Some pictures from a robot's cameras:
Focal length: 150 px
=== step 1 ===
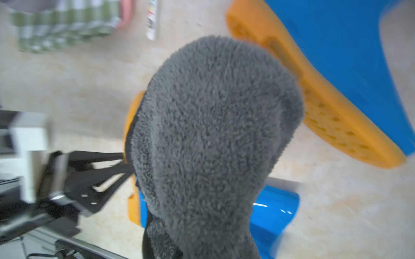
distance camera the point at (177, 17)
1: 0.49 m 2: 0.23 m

2: 0.23 m

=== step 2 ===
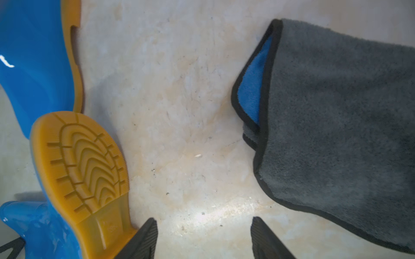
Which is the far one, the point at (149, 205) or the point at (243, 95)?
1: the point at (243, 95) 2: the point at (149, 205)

2: the point at (149, 205)

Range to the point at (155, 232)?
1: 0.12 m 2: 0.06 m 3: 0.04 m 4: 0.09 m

4: 0.09 m

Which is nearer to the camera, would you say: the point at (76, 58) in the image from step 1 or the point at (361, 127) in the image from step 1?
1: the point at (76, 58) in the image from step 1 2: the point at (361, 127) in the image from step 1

2: the point at (361, 127) in the image from step 1

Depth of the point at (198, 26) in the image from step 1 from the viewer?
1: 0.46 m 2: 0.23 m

2: 0.23 m

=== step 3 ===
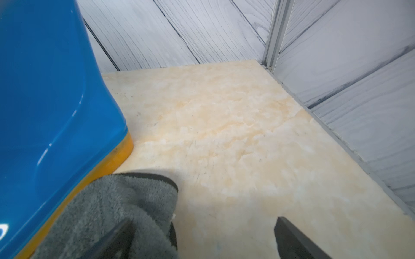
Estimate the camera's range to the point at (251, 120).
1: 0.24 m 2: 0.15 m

1: 0.24 m

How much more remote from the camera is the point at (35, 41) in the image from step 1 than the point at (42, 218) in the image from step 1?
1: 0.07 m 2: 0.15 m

2: 0.15 m

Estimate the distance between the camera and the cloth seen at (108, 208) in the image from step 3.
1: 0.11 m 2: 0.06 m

1: 0.11 m

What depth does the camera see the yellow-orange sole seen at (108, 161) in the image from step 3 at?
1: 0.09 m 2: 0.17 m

2: 0.17 m

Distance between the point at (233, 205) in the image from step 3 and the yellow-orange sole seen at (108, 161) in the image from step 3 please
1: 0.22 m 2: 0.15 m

2: 0.15 m

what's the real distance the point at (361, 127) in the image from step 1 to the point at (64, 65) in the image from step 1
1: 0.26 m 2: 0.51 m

2: 0.51 m

